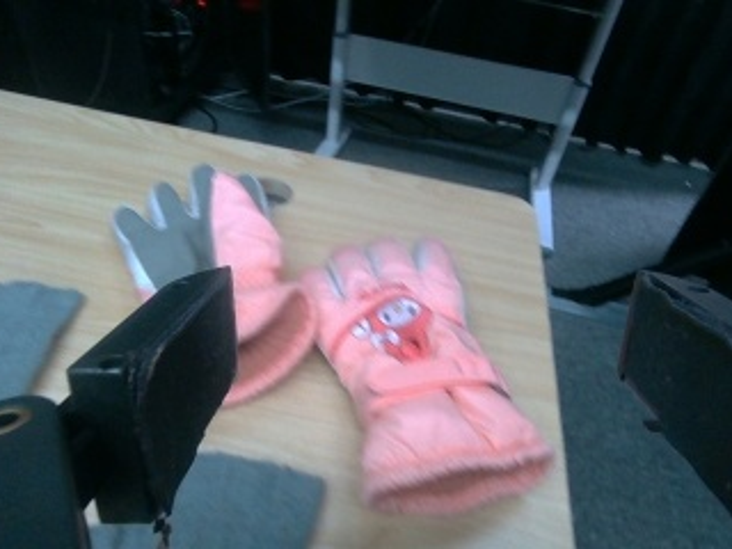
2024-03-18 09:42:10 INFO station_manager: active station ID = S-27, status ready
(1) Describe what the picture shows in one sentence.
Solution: Two padded pink gloves, one palm up with a grey palm and one with a red-hooded cartoon character on its back, lie on a light wooden table beside grey cloths, with black gripper jaws in the foreground.
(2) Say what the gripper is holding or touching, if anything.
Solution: Nothing
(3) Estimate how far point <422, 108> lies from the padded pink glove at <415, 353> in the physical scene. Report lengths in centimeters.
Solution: 190.6 cm.
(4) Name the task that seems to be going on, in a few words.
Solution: Possibly picking up or sorting gloves
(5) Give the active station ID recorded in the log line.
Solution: The active station ID is S-27.
